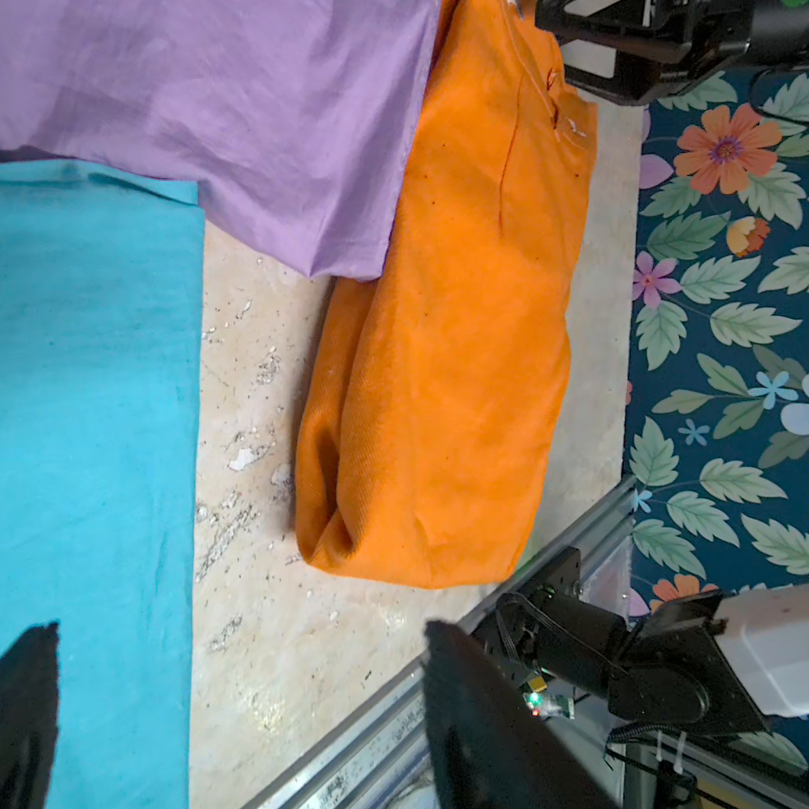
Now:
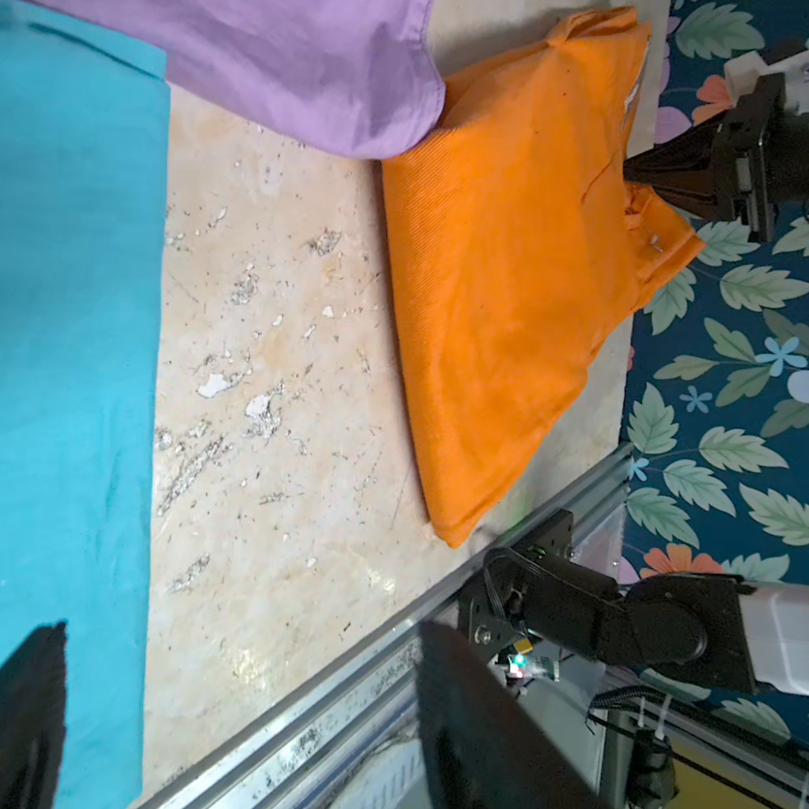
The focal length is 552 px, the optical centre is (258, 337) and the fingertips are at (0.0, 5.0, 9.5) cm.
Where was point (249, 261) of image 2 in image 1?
[271, 345]
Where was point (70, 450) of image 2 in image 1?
[125, 534]
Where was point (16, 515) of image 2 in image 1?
[82, 597]
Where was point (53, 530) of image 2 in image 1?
[110, 607]
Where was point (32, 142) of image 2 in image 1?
[97, 277]
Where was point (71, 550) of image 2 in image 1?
[125, 623]
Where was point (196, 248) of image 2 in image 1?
[226, 339]
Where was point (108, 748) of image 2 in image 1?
[160, 804]
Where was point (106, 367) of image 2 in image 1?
[155, 459]
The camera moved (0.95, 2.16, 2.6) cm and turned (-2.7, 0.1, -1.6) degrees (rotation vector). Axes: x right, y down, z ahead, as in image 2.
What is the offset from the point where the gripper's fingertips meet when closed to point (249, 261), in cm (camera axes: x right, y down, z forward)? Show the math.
Match in image 1: (271, 345)
Lens distortion: small, but non-square pixels can throw off triangulation
Depth by eye ≈ 23.2 cm
Right of the camera ≈ -0.4 cm
Down from the camera ≈ -3.0 cm
From the fingertips = (right, down, depth) - fingertips = (-0.4, -3.0, 23.2) - (0.0, 5.0, 9.5) = (-0.4, -8.0, 13.7) cm
Between the fingers? no
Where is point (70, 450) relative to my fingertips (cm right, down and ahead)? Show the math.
Match in image 1: (125, 534)
Lens distortion: small
With the camera's turn undone = (125, 534) rotated by (2.7, -0.1, 1.6) degrees = (121, 501)
Shift in x = 121 - 70 = 51 px
Pixels from centre = 121 - 258 = -137 px
Depth = (focal length · move right - pixels from centre · move ahead) / shift = (552 · 0.95 - (-137) · 2.6) / 51 = (524.4 - (-356.2)) / 51 = 880.6 / 51 = 17.3 cm
Right of the camera ≈ -5.9 cm
Down from the camera ≈ 3.3 cm
From the fingertips = (right, down, depth) - fingertips = (-5.9, 3.3, 17.3) - (0.0, 5.0, 9.5) = (-5.9, -1.7, 7.8) cm
Between the fingers? no
